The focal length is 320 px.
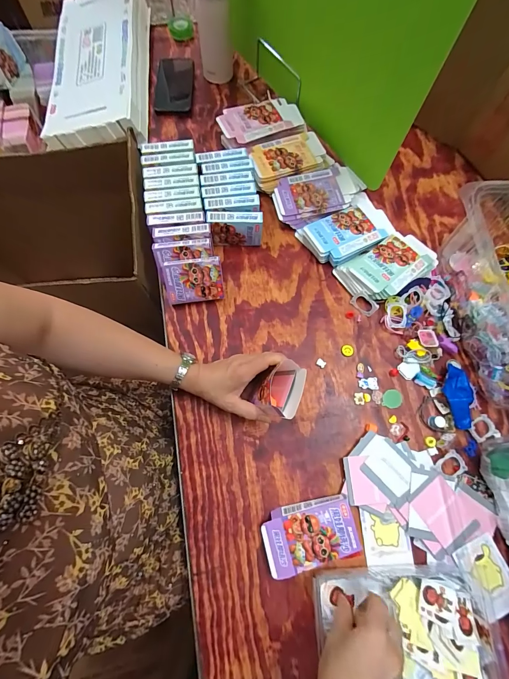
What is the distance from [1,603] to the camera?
18.1cm

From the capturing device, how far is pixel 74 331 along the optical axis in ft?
1.262

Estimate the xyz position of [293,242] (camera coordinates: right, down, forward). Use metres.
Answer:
(0.073, -0.179, 0.590)

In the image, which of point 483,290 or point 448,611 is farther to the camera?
point 483,290

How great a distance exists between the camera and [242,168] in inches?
22.11

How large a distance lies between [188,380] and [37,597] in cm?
27.5

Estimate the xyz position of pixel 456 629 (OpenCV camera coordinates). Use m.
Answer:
(0.235, 0.338, 0.371)

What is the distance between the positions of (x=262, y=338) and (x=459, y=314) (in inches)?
13.23

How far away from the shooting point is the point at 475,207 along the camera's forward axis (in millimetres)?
459

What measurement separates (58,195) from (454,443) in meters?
0.905

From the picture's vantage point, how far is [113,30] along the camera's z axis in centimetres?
71.5

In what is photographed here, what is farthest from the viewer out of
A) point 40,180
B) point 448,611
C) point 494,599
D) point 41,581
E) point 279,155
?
point 40,180

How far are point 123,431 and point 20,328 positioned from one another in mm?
169

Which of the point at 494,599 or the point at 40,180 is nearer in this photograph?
the point at 494,599

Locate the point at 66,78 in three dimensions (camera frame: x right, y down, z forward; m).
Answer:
(-0.415, -0.576, 0.704)

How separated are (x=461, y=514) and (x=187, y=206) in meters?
0.623

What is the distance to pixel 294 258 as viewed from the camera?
22.83 inches

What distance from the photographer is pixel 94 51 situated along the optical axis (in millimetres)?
695

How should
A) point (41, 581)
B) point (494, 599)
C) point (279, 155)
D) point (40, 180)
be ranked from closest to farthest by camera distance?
point (41, 581) < point (494, 599) < point (279, 155) < point (40, 180)

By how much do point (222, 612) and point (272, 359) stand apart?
0.327 m

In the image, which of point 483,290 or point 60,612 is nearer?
point 60,612

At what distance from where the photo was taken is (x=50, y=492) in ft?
0.726

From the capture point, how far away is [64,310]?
37.7 centimetres
